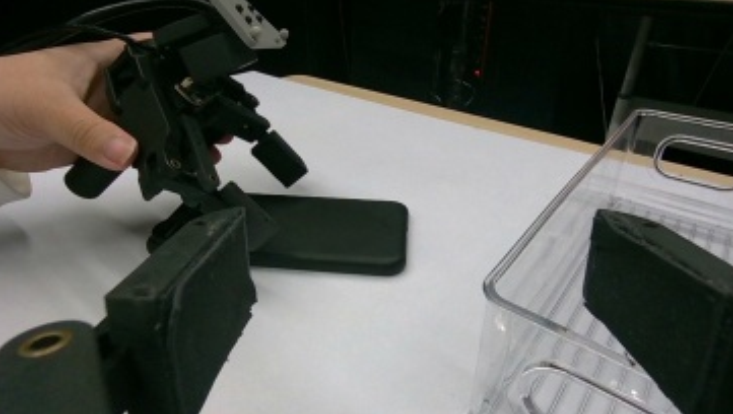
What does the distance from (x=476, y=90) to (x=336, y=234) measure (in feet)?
6.551

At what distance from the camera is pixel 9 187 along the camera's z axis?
10.53 inches

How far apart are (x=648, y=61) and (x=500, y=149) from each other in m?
1.576

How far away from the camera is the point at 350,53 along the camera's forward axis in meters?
1.727

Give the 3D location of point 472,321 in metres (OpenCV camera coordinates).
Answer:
(0.057, 0.061, 0.234)

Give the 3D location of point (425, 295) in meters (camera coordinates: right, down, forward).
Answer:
(0.034, 0.051, 0.253)

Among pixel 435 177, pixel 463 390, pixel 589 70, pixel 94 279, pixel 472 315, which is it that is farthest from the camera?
pixel 589 70

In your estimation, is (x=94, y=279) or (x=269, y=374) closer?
(x=269, y=374)

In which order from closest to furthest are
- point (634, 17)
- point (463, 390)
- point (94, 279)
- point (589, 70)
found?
point (463, 390)
point (94, 279)
point (634, 17)
point (589, 70)

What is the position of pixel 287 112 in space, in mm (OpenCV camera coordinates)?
(-95, -114, 532)

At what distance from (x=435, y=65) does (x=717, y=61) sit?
981mm

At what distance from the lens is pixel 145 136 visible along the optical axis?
22.6 centimetres

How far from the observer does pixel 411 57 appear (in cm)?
169.7

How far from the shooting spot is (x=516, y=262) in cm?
16.4

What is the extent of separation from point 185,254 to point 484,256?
0.237 m

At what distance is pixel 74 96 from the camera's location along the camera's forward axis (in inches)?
9.22

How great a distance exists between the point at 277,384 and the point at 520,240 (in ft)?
0.411

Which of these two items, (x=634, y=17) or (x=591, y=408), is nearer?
(x=591, y=408)

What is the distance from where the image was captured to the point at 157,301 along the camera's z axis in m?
0.062

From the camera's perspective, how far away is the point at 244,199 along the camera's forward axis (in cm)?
24.0

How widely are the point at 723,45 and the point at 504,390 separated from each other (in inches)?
72.74

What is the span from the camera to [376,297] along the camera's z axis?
252 mm
